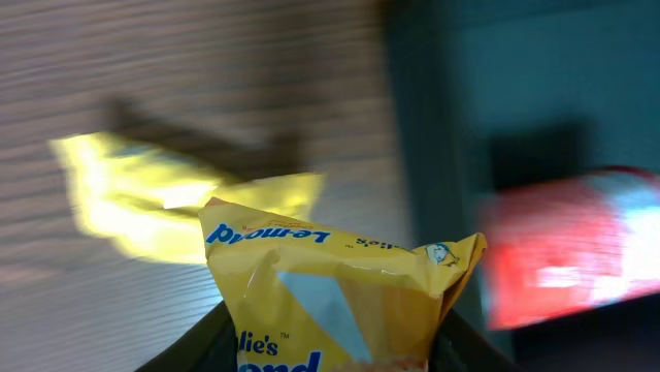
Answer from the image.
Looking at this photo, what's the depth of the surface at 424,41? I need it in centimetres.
19.3 centimetres
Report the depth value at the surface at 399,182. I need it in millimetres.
203 millimetres
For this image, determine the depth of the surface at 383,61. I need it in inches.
7.6 inches
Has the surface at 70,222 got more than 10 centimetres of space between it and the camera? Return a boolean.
true
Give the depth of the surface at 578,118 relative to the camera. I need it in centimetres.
20.8 centimetres
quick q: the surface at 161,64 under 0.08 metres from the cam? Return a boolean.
false
